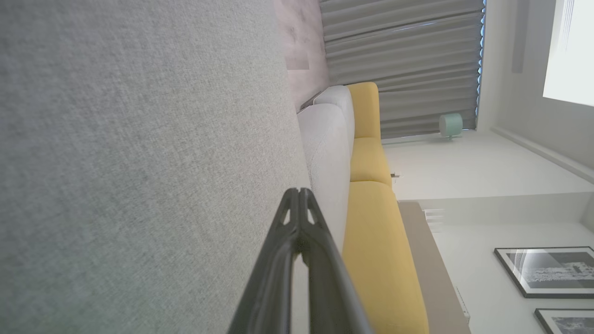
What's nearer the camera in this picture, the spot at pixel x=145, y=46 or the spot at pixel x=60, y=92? spot at pixel x=60, y=92
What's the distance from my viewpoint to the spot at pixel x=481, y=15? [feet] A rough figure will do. 9
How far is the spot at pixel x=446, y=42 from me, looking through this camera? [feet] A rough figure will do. 10
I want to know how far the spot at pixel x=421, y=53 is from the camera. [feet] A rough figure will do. 10
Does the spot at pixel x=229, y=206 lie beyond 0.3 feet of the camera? yes
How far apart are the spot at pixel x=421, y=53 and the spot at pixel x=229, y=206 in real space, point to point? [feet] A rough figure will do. 12
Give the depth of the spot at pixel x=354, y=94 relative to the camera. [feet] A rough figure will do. 9
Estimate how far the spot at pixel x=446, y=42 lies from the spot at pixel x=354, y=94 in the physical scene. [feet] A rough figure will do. 5
